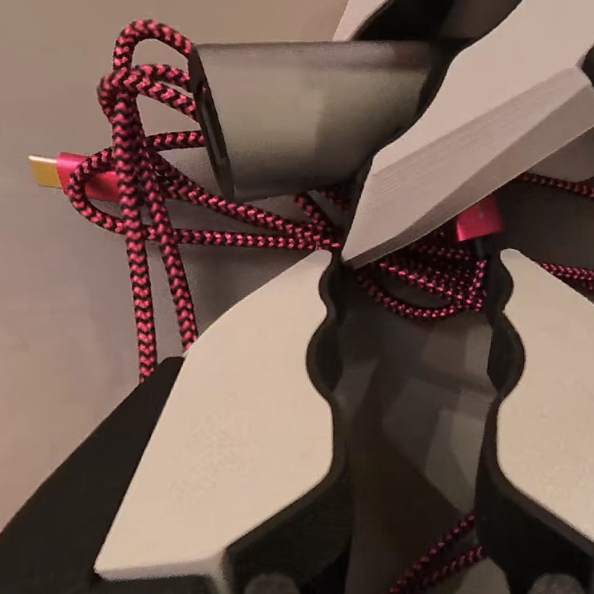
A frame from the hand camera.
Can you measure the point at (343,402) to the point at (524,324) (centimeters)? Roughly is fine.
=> 6 centimeters
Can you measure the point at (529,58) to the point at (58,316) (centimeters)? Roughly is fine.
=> 12 centimeters
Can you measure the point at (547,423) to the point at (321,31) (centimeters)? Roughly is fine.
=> 14 centimeters
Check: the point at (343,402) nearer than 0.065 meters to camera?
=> no
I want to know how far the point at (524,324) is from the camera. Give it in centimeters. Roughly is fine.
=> 9 centimeters
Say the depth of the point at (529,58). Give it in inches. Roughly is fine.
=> 3 inches
